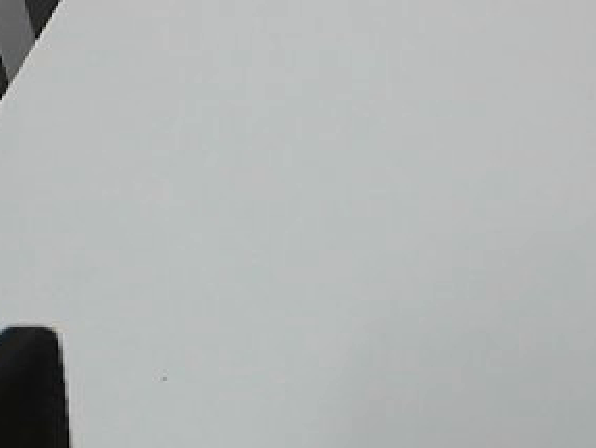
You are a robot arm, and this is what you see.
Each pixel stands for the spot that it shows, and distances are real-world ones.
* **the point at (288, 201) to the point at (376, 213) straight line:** 40 mm.
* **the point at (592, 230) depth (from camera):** 446 mm.
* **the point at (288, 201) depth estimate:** 465 mm.
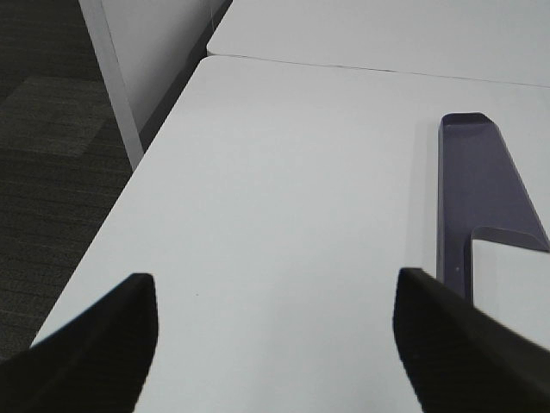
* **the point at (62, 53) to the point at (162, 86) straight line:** 1734 mm.
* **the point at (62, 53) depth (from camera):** 2057 mm.
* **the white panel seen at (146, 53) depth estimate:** 588 mm.
